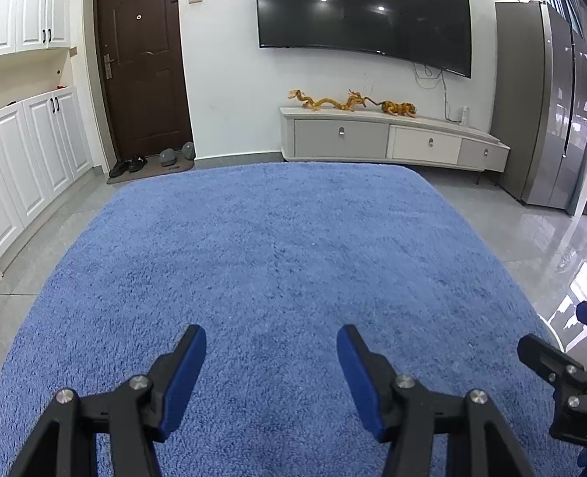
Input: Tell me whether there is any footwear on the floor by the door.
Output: Yes, there is footwear on the floor by the door.
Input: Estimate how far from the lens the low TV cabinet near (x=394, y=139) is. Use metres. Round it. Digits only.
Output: 1.52
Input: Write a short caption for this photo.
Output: Robot's view across a bright, tidy living space
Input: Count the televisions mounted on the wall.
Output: One television
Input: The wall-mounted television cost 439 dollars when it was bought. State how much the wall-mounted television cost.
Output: The wall-mounted television cost 439 dollars.
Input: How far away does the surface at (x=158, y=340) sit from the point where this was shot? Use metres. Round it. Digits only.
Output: 0.19
